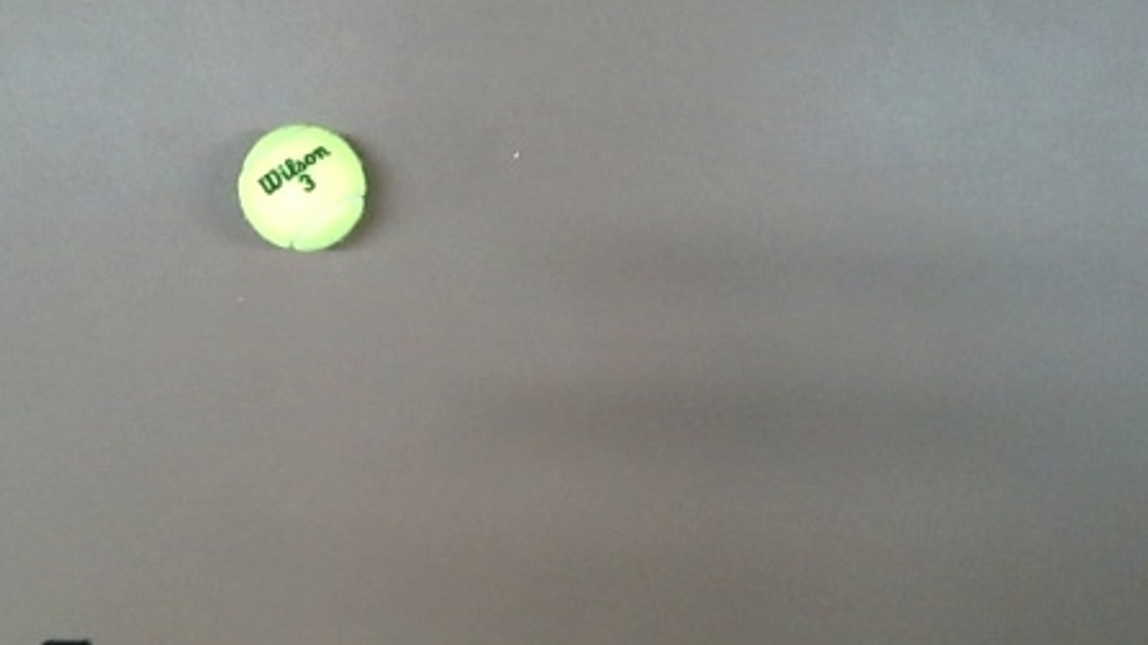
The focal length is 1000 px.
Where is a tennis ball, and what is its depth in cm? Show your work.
Pixel: (304, 176)
Edge pixels: (240, 188), (365, 188)
Apparent span = 365 - 240 = 125 px
Physical span ~ 6.7 cm
Depth = focal length * physical span / apparent span = 1000 * 6.7 / 125 = 53.6 cm
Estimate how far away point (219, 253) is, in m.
0.587
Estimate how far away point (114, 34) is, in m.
0.564
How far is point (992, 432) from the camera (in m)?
0.619
